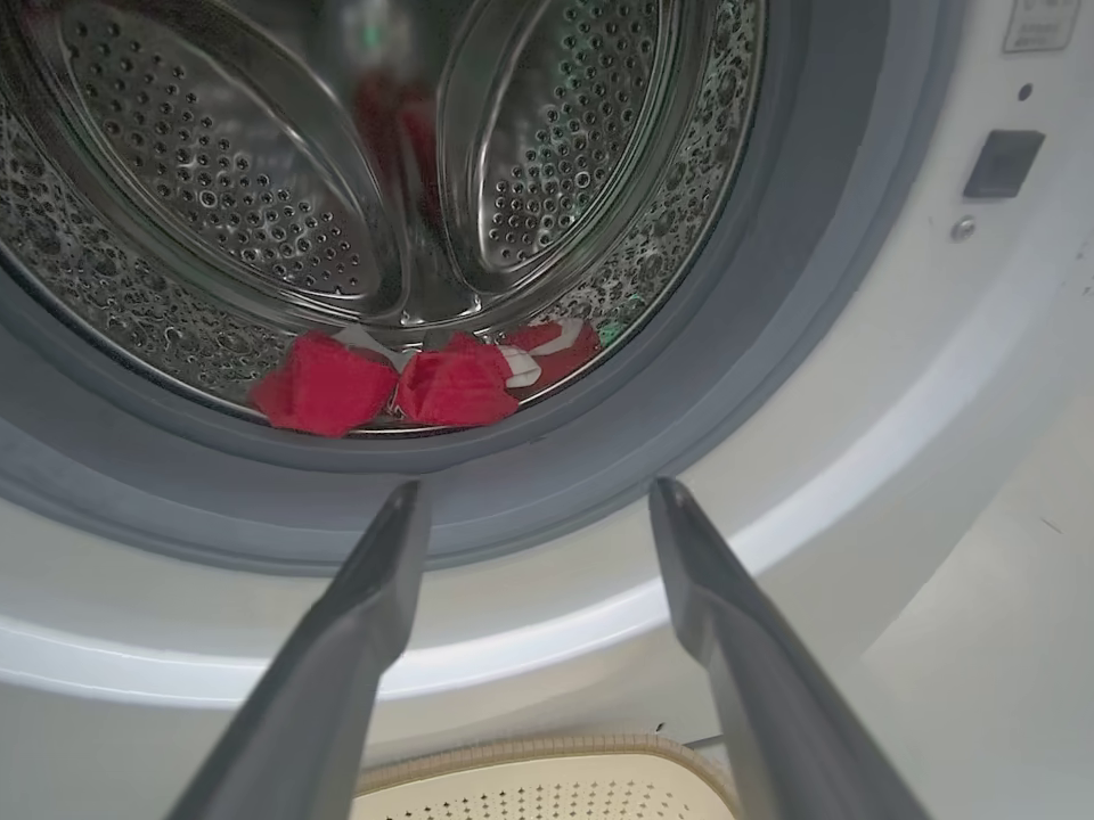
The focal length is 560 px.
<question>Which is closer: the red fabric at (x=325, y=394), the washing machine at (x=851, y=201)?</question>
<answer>washing machine</answer>
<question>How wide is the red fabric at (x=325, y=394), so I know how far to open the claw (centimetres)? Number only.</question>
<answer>4.3</answer>
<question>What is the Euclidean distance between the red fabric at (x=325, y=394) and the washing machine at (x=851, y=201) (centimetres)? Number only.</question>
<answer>20.4</answer>
